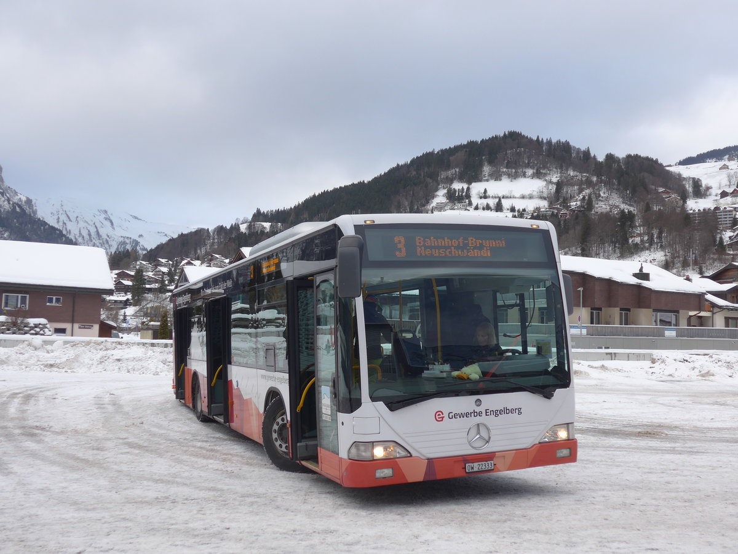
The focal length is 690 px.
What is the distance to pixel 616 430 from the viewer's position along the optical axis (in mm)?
12375

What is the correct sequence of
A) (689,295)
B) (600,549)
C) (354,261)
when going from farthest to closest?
1. (689,295)
2. (354,261)
3. (600,549)

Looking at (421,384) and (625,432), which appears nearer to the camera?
(421,384)

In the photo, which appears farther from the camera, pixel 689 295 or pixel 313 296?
pixel 689 295

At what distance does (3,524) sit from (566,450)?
5.44 metres

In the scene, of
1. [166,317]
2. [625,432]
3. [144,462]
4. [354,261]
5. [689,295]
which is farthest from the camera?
[689,295]

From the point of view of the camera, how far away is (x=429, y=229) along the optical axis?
23.2 ft

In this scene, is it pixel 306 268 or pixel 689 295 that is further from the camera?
pixel 689 295

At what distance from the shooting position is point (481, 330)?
6855 millimetres

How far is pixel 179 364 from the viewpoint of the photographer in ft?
51.7

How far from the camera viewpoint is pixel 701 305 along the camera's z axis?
7469cm

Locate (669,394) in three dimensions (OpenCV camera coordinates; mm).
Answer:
(8704, 3394, 19953)

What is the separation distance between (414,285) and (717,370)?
81.5ft

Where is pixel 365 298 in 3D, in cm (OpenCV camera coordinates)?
(-4, 21, 655)

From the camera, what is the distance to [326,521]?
6.25 m

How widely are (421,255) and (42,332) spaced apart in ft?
144

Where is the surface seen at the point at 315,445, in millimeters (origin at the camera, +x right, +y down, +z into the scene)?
(-587, 1836, 7516)

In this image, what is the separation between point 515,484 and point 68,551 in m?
4.79

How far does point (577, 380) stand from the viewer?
24.9m

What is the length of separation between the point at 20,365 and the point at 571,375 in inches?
1017

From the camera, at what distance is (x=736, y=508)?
659cm

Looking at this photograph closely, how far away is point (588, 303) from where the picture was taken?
70625 millimetres

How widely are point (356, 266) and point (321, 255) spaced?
104 cm
